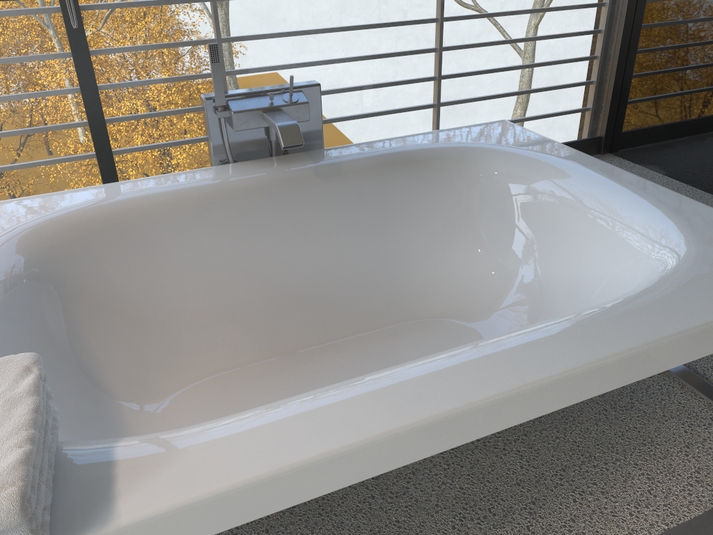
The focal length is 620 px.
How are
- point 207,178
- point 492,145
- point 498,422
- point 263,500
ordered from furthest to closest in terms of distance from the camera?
point 492,145, point 207,178, point 498,422, point 263,500

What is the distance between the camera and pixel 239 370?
185cm

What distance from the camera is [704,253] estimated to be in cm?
142

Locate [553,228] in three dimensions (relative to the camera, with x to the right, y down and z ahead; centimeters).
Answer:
(62, -10, 194)

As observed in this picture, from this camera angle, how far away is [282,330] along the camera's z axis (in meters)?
1.94

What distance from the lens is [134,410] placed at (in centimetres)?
166

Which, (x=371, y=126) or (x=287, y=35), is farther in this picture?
(x=287, y=35)

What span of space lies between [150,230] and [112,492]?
108 centimetres

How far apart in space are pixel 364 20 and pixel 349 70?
1.08ft

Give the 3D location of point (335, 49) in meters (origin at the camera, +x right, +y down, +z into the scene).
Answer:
(-0.14, -1.42, 4.12)

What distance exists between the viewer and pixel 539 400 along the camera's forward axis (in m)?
1.07

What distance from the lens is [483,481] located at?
1497 millimetres

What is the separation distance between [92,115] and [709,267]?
211 centimetres

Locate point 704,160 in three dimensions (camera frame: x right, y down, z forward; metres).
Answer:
(1.67, -0.48, 2.96)

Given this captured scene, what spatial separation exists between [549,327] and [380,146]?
114cm

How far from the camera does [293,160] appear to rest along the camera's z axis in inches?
80.7

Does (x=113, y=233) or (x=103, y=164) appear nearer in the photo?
(x=113, y=233)

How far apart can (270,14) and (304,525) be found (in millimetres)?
3295

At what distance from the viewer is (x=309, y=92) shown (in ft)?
6.87

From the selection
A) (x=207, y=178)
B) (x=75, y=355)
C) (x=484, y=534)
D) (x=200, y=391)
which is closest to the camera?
(x=484, y=534)

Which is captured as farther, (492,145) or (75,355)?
(492,145)

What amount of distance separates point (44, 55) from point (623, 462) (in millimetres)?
5226

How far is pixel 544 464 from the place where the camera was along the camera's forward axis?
1.54 metres
